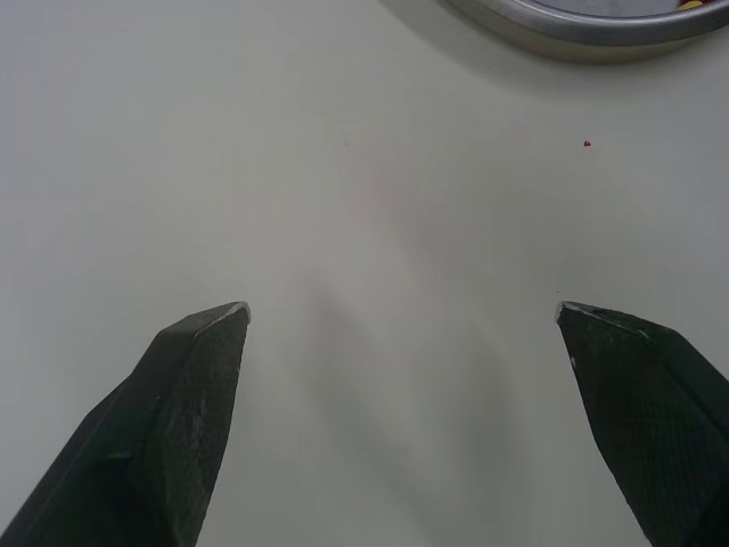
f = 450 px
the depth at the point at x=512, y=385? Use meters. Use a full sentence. Along the camera's viewing axis, the point at x=512, y=385 is 0.135 meters out.
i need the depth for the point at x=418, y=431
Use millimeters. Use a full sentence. From where the picture was taken, the point at x=418, y=431 is about 139 millimeters away.
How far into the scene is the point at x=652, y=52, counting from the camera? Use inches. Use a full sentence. The estimated depth of the point at x=652, y=52 from the camera is 5.6 inches.
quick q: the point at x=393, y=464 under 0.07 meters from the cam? no
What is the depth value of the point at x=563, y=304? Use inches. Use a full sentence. Measured from the camera, the point at x=563, y=304 is 3.9 inches away.
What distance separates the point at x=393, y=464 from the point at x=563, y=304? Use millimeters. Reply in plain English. Straight-line distance, the point at x=393, y=464 to the point at x=563, y=304: 73 millimeters.
